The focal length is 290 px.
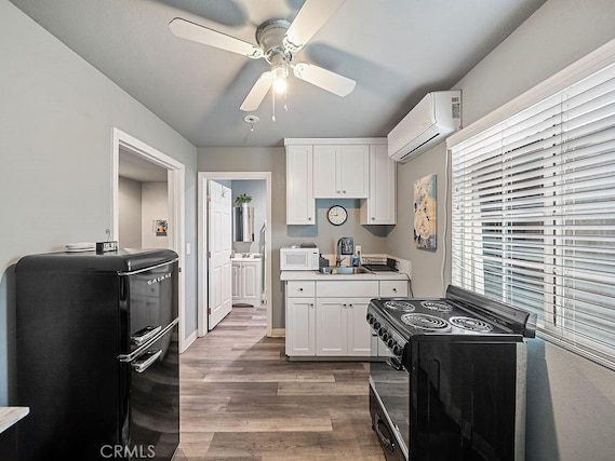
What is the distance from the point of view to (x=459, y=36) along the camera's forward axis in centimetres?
157

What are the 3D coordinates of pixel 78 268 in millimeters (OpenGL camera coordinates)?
(-1023, -169, -1224)

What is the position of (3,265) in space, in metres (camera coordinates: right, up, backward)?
(-1.36, -0.16, -1.21)

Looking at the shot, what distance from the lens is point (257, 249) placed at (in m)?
5.54

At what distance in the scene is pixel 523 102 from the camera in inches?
55.6

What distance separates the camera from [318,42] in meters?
1.59

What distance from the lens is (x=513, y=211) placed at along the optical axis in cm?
155

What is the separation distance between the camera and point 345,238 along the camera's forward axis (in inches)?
137

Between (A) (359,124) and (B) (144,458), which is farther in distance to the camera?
(A) (359,124)

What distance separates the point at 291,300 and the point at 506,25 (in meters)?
2.57

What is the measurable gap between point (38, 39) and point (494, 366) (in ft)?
8.87

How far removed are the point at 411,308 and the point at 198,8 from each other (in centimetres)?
196

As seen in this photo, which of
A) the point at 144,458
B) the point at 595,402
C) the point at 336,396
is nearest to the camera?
the point at 595,402

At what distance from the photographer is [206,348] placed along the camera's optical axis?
10.7 feet

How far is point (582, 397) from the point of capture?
3.83ft

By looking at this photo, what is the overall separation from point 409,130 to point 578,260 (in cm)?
157

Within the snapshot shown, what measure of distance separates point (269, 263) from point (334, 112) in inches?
75.5

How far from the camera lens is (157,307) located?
1.46m

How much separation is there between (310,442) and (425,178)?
2.19 meters

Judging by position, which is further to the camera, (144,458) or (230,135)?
(230,135)

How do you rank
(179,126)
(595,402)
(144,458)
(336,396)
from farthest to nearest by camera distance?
1. (179,126)
2. (336,396)
3. (144,458)
4. (595,402)

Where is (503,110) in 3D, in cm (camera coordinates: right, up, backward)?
(102, 63, -155)

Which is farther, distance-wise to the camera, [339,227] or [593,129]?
[339,227]
